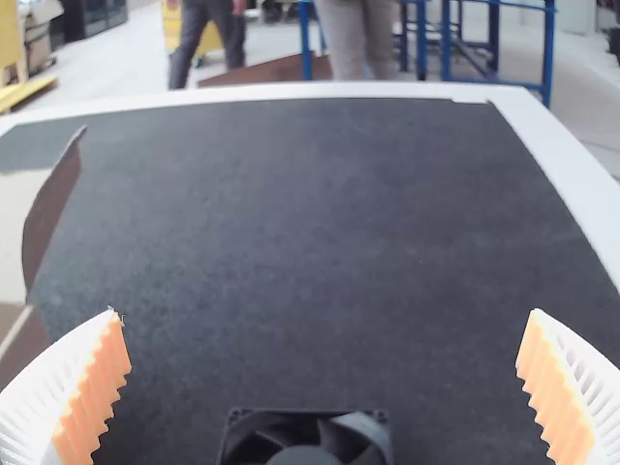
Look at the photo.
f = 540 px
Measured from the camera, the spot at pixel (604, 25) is 671.9 centimetres away.
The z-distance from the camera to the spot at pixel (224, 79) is 327.6 centimetres.
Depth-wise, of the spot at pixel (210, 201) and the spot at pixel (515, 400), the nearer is the spot at pixel (515, 400).
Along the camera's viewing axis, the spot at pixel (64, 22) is 736.0 centimetres out.
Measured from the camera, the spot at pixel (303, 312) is 42.5 centimetres away.
